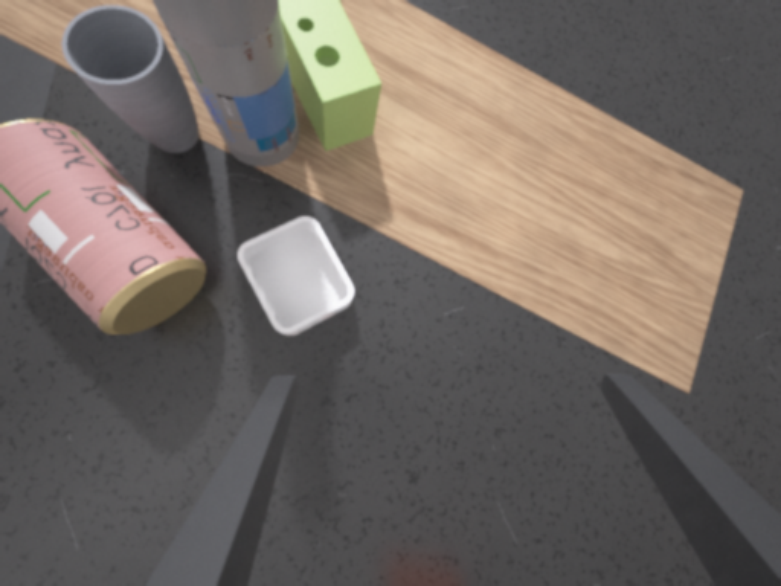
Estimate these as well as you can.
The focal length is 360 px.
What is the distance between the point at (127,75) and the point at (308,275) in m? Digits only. 0.175
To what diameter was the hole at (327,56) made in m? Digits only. 0.017
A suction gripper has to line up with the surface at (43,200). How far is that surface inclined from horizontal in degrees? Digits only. 3
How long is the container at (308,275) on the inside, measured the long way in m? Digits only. 0.063
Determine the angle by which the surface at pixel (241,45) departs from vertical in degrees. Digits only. 1
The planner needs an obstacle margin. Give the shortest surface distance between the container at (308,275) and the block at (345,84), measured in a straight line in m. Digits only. 0.066
